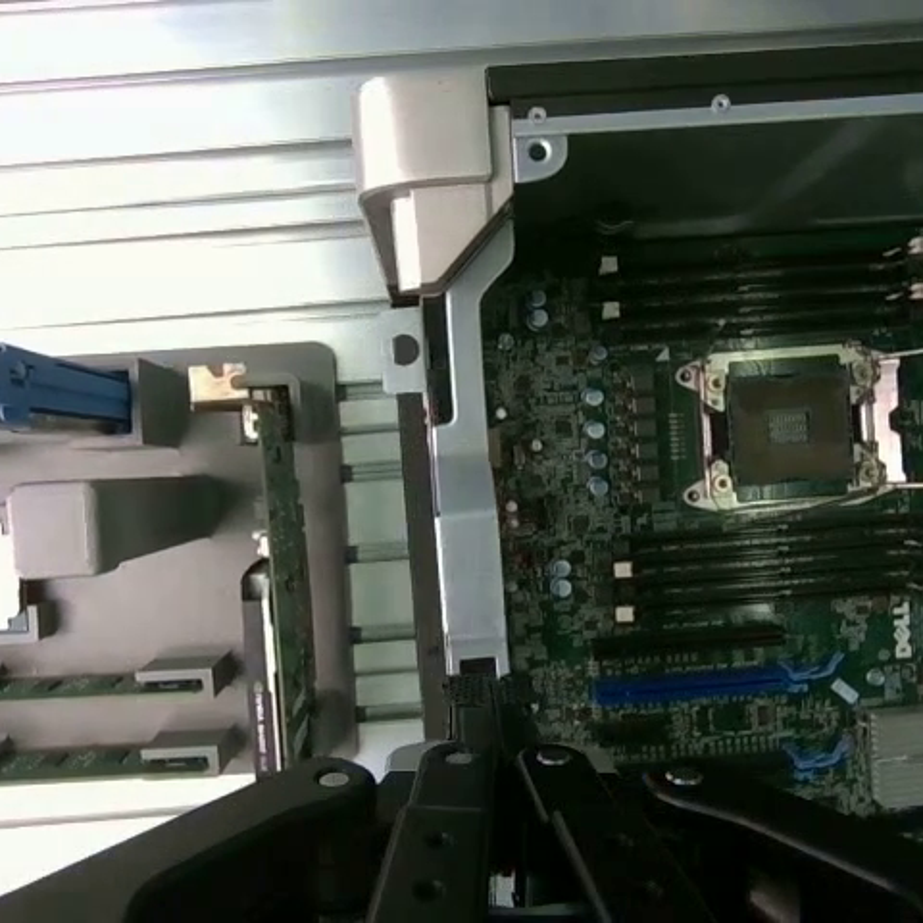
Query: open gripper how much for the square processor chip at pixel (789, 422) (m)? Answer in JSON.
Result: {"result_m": 0.058}
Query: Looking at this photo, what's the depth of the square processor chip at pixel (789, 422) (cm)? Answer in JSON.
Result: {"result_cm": 35.3}
